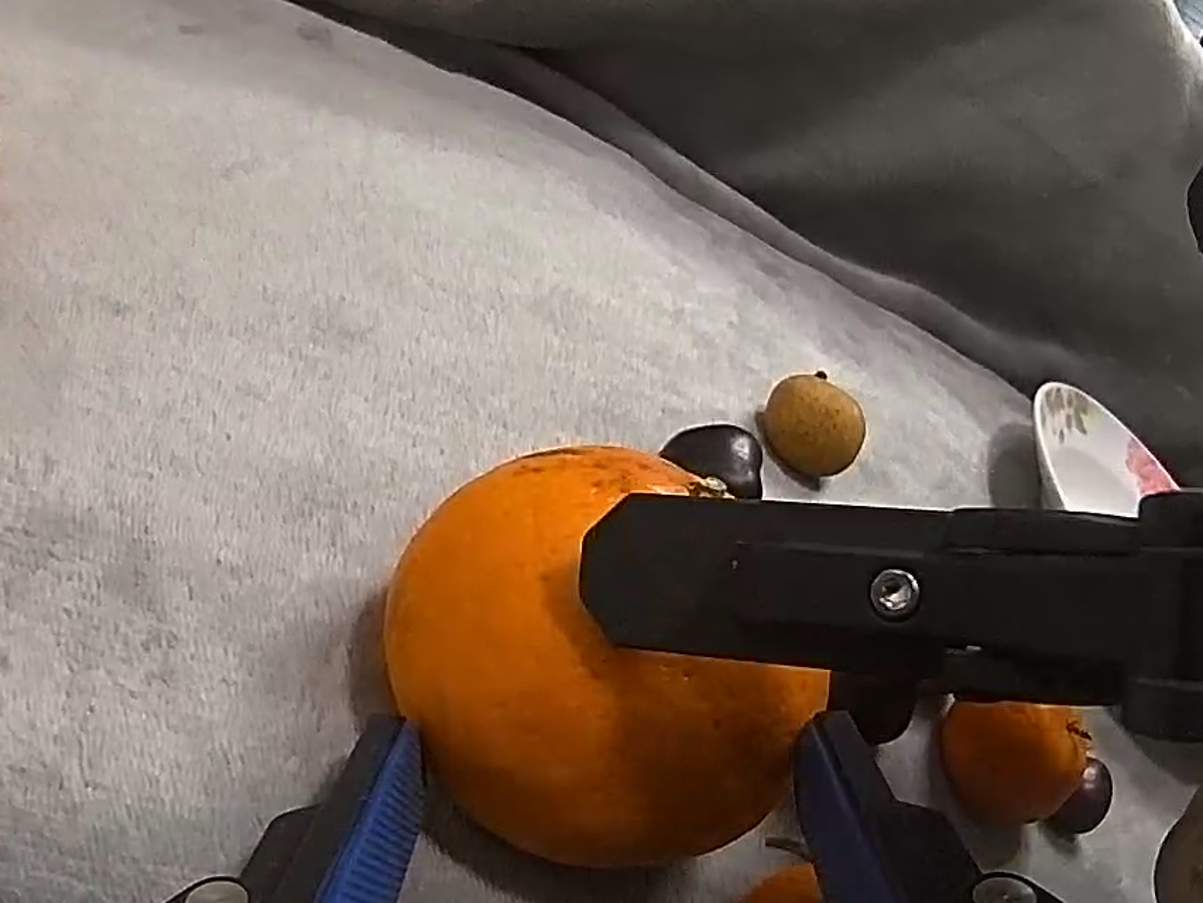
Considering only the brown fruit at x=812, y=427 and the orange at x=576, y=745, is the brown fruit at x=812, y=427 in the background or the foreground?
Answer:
the background
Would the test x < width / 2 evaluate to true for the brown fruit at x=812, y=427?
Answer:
no
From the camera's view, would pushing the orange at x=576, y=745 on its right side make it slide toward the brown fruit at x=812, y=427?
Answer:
no
